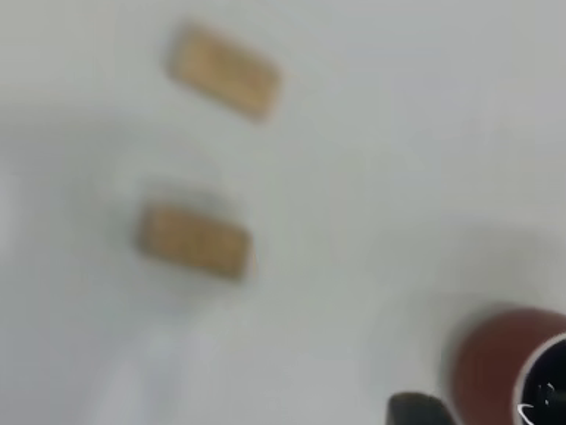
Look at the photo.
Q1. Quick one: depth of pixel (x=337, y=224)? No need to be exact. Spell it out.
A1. Fifty-five centimetres

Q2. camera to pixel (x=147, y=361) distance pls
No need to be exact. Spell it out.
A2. Fifty-two centimetres

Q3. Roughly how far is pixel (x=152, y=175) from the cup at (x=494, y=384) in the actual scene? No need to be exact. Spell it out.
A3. Twenty-three centimetres

